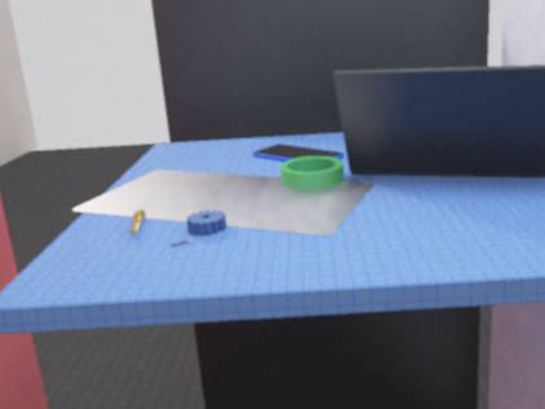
> Say the depth of the gear at pixel (206, 223).
(A) 67.6cm
(B) 146.5cm
(A) 67.6cm
> Who's closer to the camera, the phone at pixel (291, 152) or the laptop at pixel (456, 119)?
(A) the laptop
(B) the phone
(A) the laptop
> how far is the gear at pixel (206, 223) from point (427, 55) in real life
(A) 40.6cm
(B) 80.3cm
(B) 80.3cm
> Is the distance from the camera to point (523, 58) greater than the distance to point (162, 390)?
(A) No
(B) Yes
(A) No
> Between point (464, 96) and point (499, 395), what's closest to the camera?
(A) point (464, 96)
(B) point (499, 395)
(A) point (464, 96)
> What is the distance between the camera and point (427, 55)?
(A) 124.2cm
(B) 80.8cm
(C) 191.0cm
(A) 124.2cm
